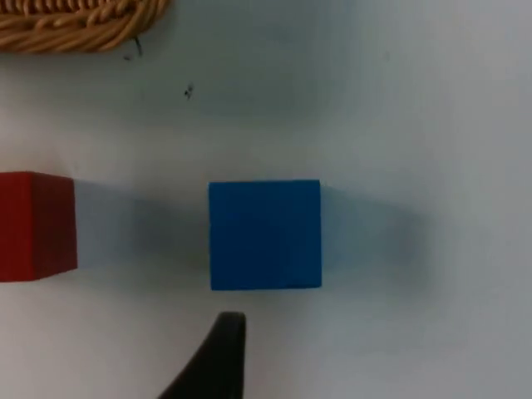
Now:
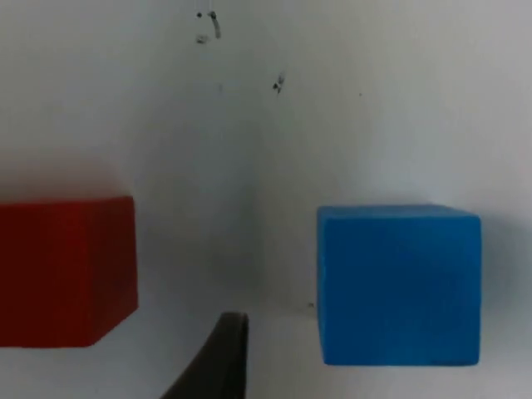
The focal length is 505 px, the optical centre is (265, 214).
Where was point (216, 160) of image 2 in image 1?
[140, 149]
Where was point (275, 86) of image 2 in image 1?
[186, 92]
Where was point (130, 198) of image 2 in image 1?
[71, 178]
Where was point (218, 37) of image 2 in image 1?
[141, 56]
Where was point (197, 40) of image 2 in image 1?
[124, 57]
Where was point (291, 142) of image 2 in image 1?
[198, 136]
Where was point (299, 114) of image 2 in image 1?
[205, 115]
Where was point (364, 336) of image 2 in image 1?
[239, 267]
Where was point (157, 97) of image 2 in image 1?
[93, 101]
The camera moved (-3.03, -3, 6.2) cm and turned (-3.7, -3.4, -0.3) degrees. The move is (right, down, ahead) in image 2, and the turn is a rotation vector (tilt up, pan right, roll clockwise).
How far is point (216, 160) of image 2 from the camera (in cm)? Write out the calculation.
Match in image 1: (140, 149)
Lens distortion: small
With the camera's turn undone = (140, 149) rotated by (3.7, 3.4, 0.3) degrees = (171, 116)
Parallax in x = 171 - 216 = -45 px
Pixels from centre = 171 - 265 = -94 px
Depth = (focal length * move right - pixels from centre * move ahead) / parallax = (505 * (-3.03) - (-94) * 6.2) / (-45) = (-1530.15 - (-582.8)) / (-45) = -947.35 / (-45) = 21.1 cm
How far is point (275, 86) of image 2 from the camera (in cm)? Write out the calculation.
Match in image 1: (186, 92)
Lens distortion: small
With the camera's turn undone = (186, 92) rotated by (3.7, 3.4, 0.3) degrees = (216, 58)
Parallax in x = 216 - 275 = -59 px
Pixels from centre = 216 - 265 = -49 px
Depth = (focal length * move right - pixels from centre * move ahead) / parallax = (505 * (-3.03) - (-49) * 6.2) / (-59) = (-1530.15 - (-303.8)) / (-59) = -1226.35 / (-59) = 20.8 cm
